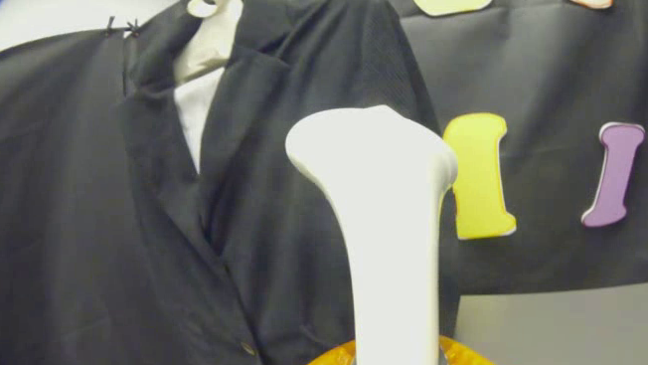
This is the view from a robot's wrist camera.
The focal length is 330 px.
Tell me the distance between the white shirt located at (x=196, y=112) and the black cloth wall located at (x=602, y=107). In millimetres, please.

755 millimetres

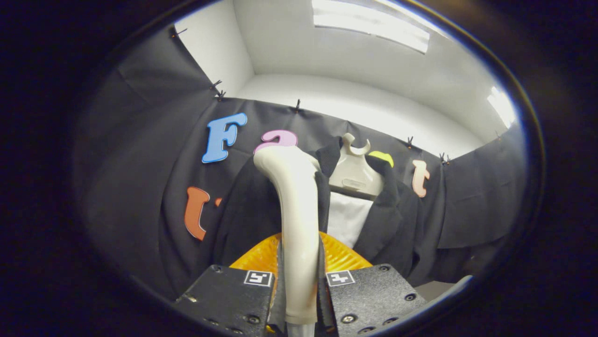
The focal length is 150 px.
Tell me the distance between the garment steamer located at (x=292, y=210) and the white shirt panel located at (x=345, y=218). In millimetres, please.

139 millimetres

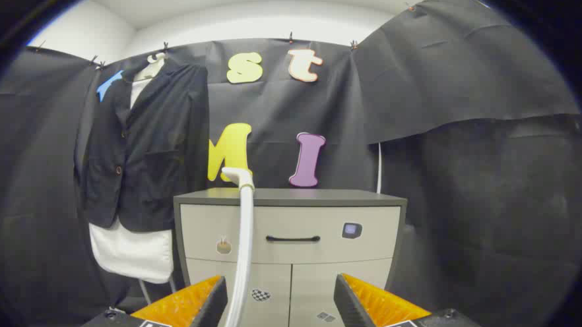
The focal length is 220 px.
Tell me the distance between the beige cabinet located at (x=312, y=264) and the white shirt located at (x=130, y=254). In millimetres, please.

501 millimetres

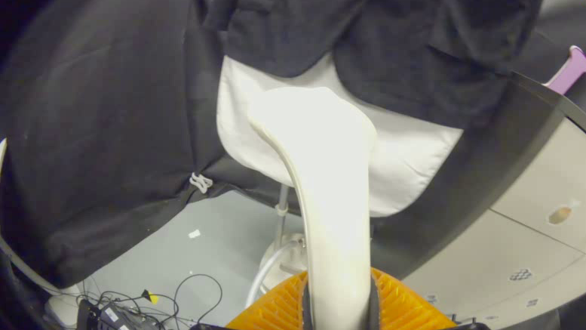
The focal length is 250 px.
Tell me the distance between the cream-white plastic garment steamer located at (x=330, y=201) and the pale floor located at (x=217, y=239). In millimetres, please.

1205 millimetres

